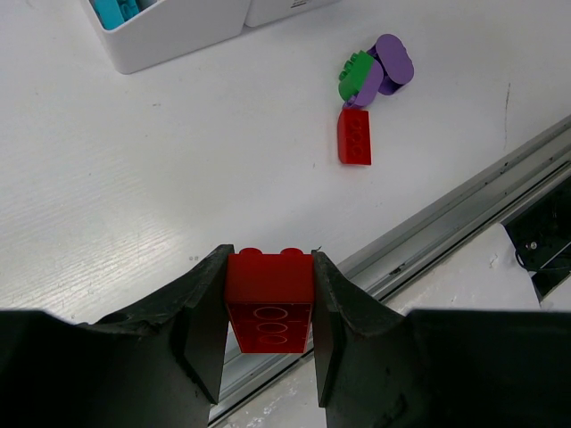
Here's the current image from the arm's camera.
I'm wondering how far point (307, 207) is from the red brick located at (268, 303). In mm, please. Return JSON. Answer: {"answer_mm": 271}
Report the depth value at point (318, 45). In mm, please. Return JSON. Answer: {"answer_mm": 414}
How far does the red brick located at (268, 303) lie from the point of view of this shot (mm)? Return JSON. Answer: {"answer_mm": 121}
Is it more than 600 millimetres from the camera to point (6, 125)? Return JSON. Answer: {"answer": false}
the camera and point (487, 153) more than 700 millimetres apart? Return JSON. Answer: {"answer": false}
